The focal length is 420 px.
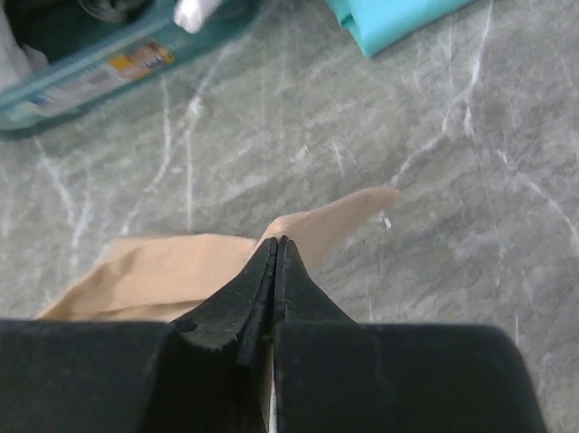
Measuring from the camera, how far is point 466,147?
291 mm

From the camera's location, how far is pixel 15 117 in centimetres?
33.9

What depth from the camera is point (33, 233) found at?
1.225 feet

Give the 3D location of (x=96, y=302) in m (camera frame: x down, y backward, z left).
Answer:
(0.069, -0.342, 0.155)

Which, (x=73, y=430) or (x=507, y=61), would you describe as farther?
(x=507, y=61)

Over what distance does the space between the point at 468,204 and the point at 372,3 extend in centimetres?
15.6

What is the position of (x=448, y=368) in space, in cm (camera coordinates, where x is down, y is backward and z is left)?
(1.2, -3.2, -1.2)

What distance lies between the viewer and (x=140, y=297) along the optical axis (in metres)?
0.332

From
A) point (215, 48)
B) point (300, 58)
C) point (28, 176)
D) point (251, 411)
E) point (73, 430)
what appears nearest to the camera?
point (73, 430)

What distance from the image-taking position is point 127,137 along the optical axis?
0.364 metres

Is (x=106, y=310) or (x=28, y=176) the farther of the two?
(x=28, y=176)

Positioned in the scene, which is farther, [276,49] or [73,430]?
[276,49]

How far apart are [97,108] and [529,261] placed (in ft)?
1.213

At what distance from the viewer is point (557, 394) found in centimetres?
25.5

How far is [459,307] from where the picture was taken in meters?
0.277

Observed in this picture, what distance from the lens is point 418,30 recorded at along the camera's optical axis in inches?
12.34

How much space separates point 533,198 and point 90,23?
0.409 meters

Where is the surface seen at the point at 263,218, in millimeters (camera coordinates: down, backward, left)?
(1, -321, 20)

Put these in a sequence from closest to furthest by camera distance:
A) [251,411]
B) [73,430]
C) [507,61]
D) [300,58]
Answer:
[73,430], [251,411], [507,61], [300,58]

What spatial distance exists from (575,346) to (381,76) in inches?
8.74

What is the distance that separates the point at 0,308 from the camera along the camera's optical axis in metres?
0.369

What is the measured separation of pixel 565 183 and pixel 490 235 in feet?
0.193

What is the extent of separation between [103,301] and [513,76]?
1.164 feet
